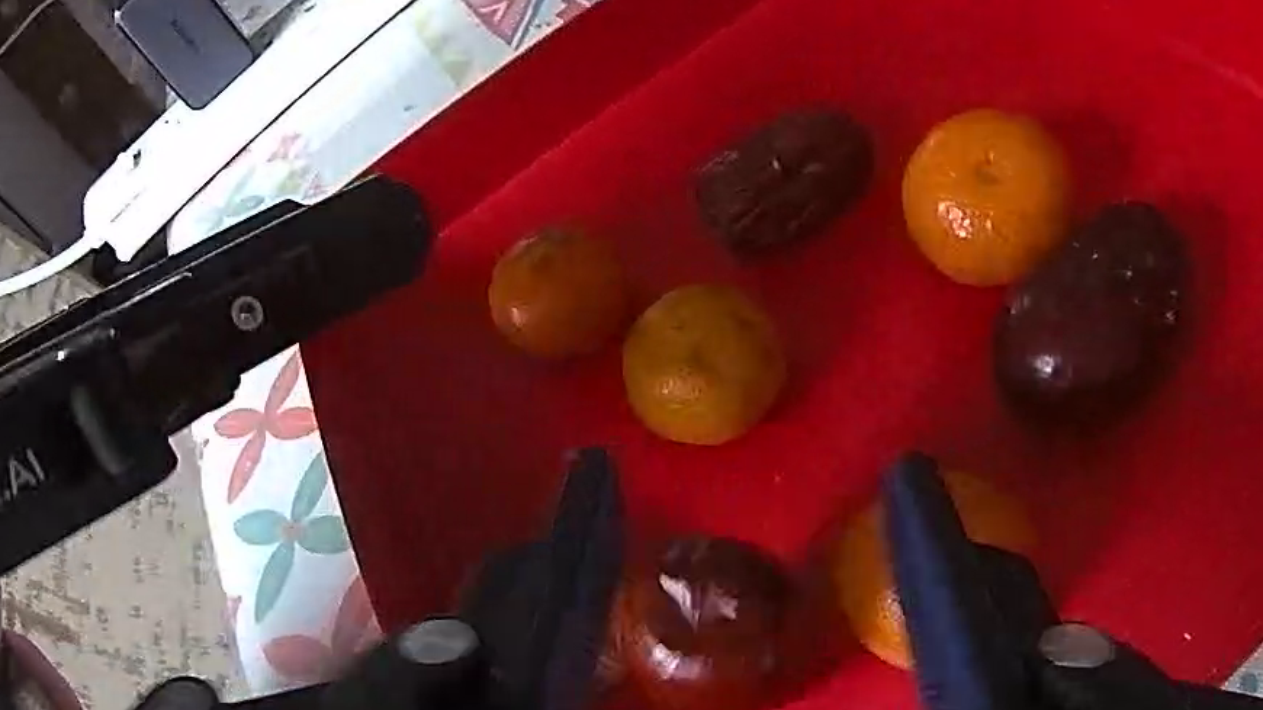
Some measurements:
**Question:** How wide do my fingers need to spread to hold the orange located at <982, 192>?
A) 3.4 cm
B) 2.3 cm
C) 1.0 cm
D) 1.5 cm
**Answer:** A) 3.4 cm

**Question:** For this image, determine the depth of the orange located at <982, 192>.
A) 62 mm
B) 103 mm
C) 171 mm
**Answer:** C) 171 mm

